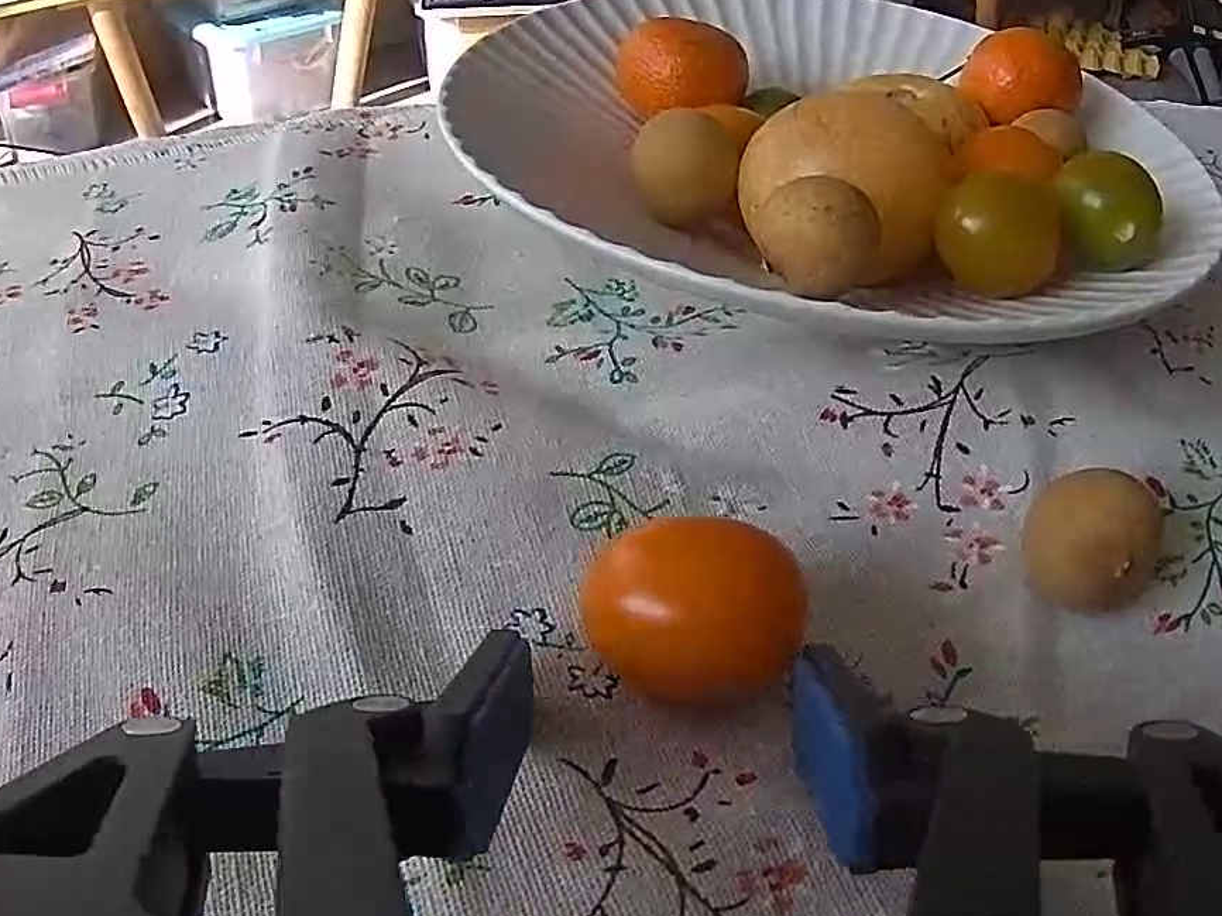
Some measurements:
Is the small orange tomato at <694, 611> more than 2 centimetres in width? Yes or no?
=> yes
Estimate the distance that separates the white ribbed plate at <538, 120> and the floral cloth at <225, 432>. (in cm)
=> Around 12.1 centimetres.
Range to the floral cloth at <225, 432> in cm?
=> That's 20.1 centimetres.
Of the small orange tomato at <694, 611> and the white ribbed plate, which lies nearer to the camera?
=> Should be the small orange tomato.
